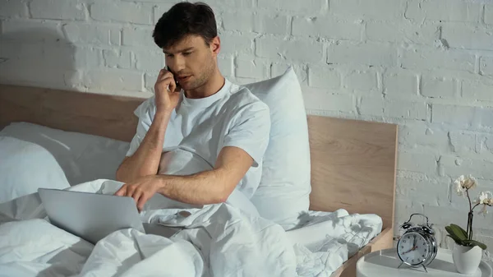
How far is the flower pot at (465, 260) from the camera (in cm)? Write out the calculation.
Endpoints: (467, 246), (467, 274)
Actual size ≈ 7.6 cm
Apparent size = 274 − 246 = 28 px
Focal length ≈ 790 px
Distance from the camera = focal length × actual size ÷ apparent size = 790 × 7.6 ÷ 28 = 214.4 cm
